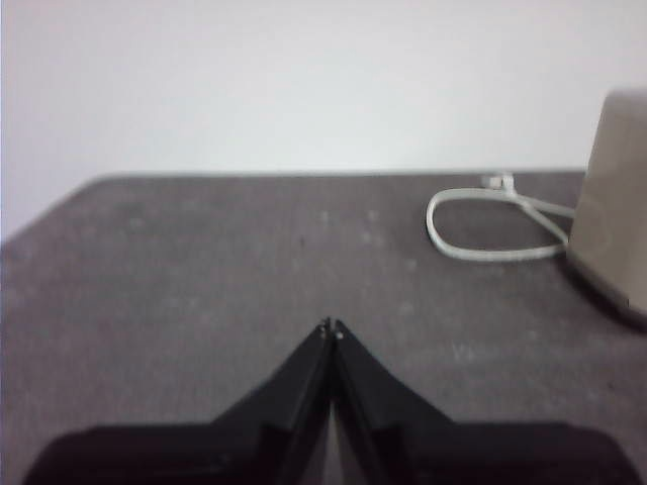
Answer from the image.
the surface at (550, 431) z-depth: 0.056 m
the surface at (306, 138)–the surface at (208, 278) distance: 0.374 m
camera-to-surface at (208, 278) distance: 0.458 m
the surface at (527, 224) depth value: 0.582 m
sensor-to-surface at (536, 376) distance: 0.334 m
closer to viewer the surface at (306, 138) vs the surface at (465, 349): the surface at (465, 349)
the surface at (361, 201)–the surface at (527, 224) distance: 0.221 m
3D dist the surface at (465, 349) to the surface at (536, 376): 0.052 m
